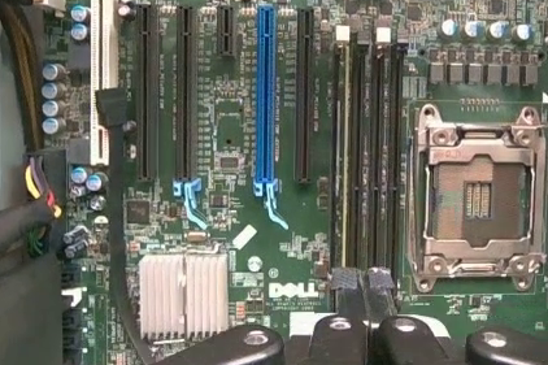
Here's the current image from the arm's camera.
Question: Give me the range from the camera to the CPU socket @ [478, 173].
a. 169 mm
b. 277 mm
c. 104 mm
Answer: b

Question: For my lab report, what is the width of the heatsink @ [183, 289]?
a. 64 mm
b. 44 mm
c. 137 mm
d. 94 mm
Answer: b

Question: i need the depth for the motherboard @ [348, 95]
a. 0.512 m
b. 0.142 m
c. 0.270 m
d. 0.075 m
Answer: c

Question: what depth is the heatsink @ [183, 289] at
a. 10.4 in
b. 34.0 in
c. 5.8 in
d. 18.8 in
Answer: a

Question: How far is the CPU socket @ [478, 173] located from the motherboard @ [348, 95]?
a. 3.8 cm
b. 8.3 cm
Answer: b

